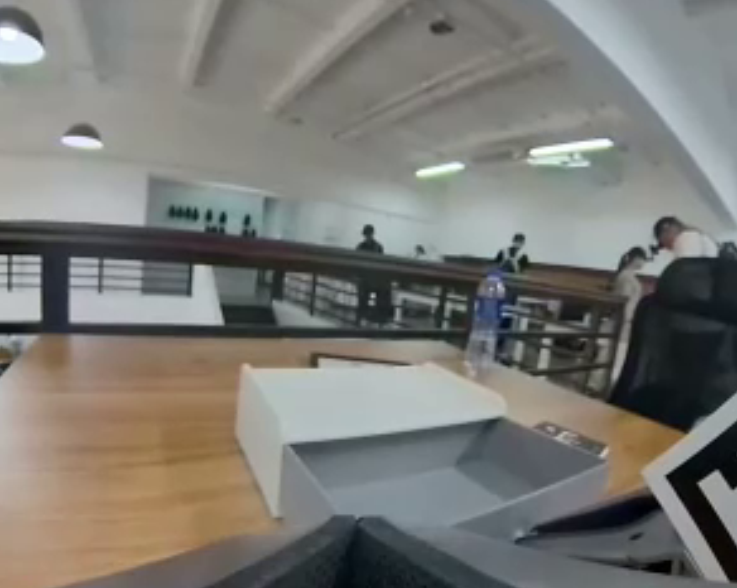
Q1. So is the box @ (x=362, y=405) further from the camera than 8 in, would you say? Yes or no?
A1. Yes.

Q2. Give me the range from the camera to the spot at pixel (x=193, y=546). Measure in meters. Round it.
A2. 0.21 m.

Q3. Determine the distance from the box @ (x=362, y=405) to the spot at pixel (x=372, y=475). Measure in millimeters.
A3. 66 mm.

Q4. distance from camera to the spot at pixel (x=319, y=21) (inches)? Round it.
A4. 153 in.

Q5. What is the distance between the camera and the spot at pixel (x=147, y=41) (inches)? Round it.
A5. 160 in.

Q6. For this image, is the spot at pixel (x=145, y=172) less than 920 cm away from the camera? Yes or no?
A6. Yes.

